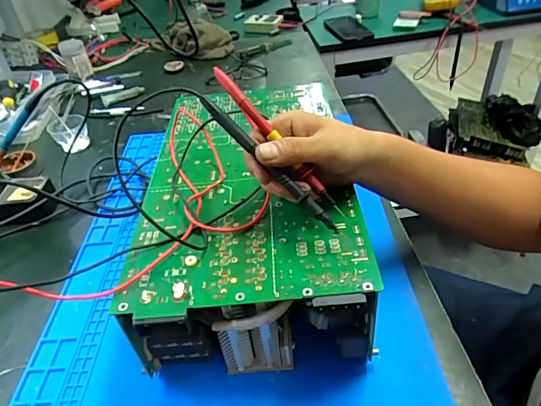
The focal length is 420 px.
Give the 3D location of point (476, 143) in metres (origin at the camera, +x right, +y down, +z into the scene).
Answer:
(0.645, -0.185, 1.317)

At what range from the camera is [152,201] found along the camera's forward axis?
428 mm

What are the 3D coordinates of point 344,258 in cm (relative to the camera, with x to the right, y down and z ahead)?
(6.0, 4.5, 34.4)

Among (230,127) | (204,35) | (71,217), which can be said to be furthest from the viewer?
(204,35)

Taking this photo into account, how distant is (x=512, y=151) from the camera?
1.312m

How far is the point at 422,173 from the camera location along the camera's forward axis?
0.425m

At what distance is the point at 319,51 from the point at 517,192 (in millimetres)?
743

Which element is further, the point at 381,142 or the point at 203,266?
the point at 381,142

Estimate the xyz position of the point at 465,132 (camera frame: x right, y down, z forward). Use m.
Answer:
(0.613, -0.221, 1.322)

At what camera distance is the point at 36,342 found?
45.5 centimetres

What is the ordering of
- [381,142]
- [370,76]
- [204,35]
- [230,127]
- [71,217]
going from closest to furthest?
1. [230,127]
2. [381,142]
3. [71,217]
4. [204,35]
5. [370,76]

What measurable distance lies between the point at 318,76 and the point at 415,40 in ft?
1.068

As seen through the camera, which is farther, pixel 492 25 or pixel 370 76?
pixel 370 76

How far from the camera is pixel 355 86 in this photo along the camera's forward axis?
2194 millimetres

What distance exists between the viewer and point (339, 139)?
0.360m

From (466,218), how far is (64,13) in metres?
1.416

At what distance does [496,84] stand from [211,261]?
5.184ft

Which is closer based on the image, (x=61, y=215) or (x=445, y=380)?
(x=445, y=380)

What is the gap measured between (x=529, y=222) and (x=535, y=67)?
4.760ft

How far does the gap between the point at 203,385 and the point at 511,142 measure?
1.253 metres

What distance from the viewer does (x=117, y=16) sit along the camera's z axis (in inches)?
58.31

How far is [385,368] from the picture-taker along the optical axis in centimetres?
38.9

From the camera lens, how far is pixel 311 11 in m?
1.189
